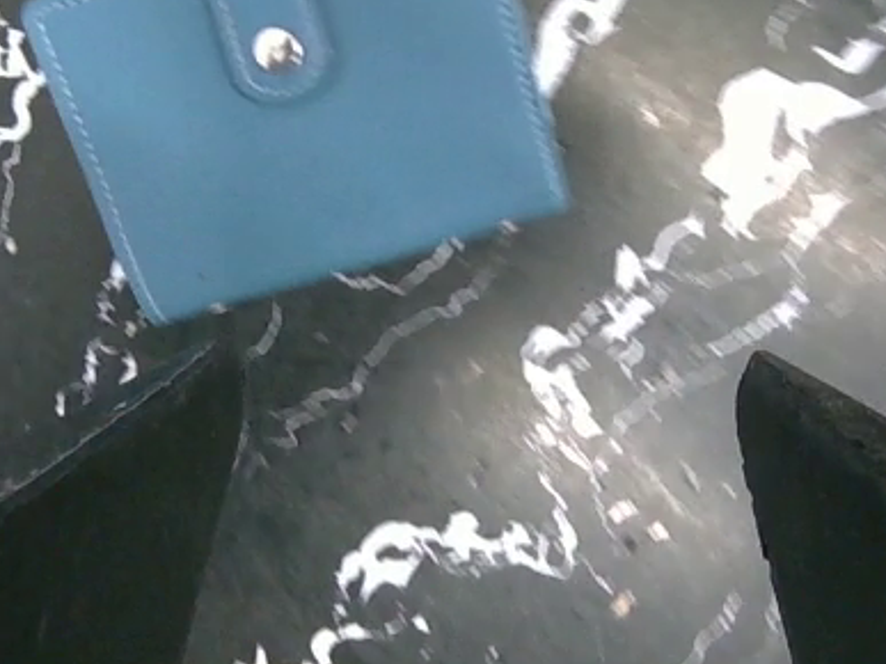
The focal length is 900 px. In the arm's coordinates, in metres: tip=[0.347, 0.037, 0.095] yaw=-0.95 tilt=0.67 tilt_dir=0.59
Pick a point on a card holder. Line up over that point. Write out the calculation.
Card holder: at (294, 81)
Where the gripper would land: (482, 273)
Gap right in the picture: about -0.041 m
Gap up in the picture: about 0.047 m
Picture right, in the arm's axes = (cos(yaw), sin(yaw)) = (cos(-0.95), sin(-0.95)) = (0.582, -0.813)
Picture up, in the arm's axes = (-sin(yaw), cos(yaw)) = (0.813, 0.582)
Move = gap right * picture right + gap up * picture up = -0.041 * (0.582, -0.813) + 0.047 * (0.813, 0.582) = (0.014, 0.061) m
Goal = tip + move = (0.347, 0.037) + (0.014, 0.061) = (0.361, 0.098) m
Distance to move = sqrt(0.014^2 + 0.061^2) = 0.063 m
Lined up to begin with (within 0.02 m)? 0.063 >= 0.02, so no
